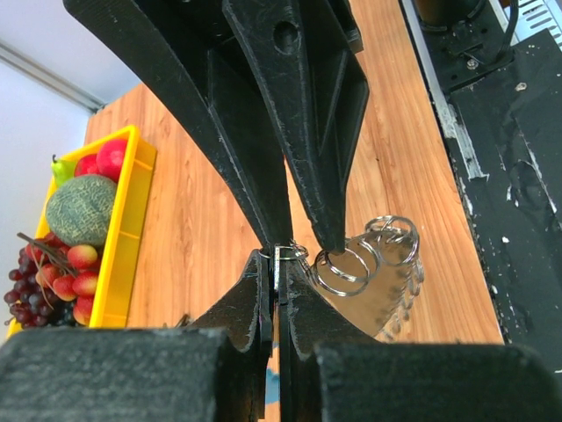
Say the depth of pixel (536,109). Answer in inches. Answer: 13.6 in
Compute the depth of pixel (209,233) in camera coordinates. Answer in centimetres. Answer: 53.2 cm
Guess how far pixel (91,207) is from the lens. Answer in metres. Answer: 0.560 m
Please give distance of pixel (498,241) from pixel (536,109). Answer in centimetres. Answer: 12.8 cm
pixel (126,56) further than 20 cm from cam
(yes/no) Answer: No
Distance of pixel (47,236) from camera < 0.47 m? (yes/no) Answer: No
